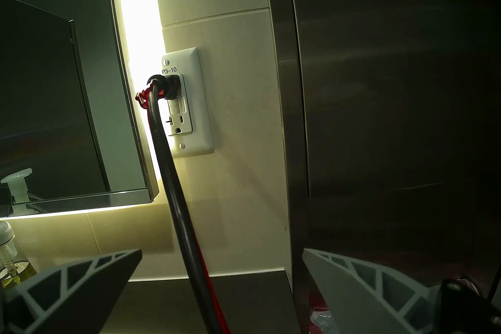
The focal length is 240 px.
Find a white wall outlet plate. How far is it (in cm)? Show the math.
Location: (184, 115)
Endpoints: (174, 52), (191, 155)
Size in the image = √((191 - 174)² + (155 - 52)²) = 104 px
Physical size ≈ 12.1 cm
Depth = focal length × physical size / size in the image = 240 × 12.1 / 104 = 27.9 cm
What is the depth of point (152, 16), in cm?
25.8
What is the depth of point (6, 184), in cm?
28.5
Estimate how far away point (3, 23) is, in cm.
21.4
